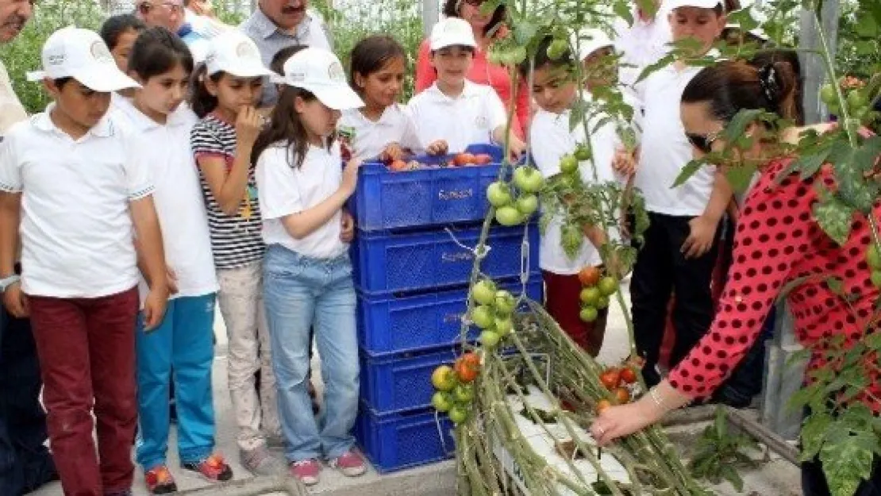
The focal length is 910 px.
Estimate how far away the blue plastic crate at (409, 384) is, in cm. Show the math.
Endpoints: (360, 360), (460, 353)
True size ≈ 34.2 cm
Apparent size = sqrt((460 - 360)^2 + (360 - 353)^2) = 100 px
Depth = focal length * true size / apparent size = 910 * 34.2 / 100 = 311.2 cm
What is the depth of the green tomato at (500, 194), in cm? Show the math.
Endpoints: (498, 180), (498, 207)
True size ≈ 7.6 cm
Apparent size = 207 - 180 = 27 px
Depth = focal length * true size / apparent size = 910 * 7.6 / 27 = 256.1 cm
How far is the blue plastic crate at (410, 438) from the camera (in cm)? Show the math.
Endpoints: (355, 438), (454, 438)
True size ≈ 34.4 cm
Apparent size = 454 - 355 = 99 px
Depth = focal length * true size / apparent size = 910 * 34.4 / 99 = 316.2 cm
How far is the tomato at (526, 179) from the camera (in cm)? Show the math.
Endpoints: (512, 179), (543, 179)
True size ≈ 8.6 cm
Apparent size = 543 - 512 = 31 px
Depth = focal length * true size / apparent size = 910 * 8.6 / 31 = 252.5 cm
